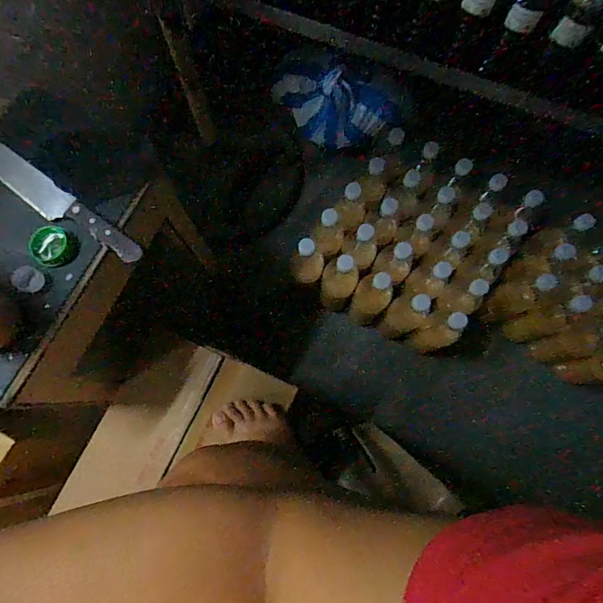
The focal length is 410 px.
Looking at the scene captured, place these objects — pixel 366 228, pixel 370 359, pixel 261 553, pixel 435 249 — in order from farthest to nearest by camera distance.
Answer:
pixel 370 359, pixel 435 249, pixel 366 228, pixel 261 553

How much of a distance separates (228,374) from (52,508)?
0.341 metres

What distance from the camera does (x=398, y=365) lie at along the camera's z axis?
933mm

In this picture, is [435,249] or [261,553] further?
[435,249]

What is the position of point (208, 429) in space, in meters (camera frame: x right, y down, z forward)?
(-0.153, 0.213, 0.673)

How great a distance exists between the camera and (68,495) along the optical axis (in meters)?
0.657

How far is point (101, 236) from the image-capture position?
1.678 feet

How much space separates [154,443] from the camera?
0.681 m

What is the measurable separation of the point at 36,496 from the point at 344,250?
69.7 cm

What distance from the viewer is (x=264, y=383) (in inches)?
27.48

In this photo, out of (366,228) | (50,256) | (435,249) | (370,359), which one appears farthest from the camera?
(370,359)

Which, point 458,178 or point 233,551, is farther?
point 458,178

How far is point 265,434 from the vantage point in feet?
2.131

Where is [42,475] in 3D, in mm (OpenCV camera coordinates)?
(-412, 277, 646)

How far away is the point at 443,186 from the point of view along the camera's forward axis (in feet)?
2.899

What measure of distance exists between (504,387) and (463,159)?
46.3 cm

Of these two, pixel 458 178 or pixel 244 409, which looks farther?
pixel 458 178

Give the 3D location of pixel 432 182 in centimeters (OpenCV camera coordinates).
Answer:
(28.5, -25.9, 88.7)

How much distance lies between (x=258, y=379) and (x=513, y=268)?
651 mm

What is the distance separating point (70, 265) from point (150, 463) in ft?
1.149

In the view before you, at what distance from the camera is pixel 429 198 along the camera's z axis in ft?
2.963

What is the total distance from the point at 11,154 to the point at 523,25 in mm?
813

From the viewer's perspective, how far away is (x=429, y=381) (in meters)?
0.898
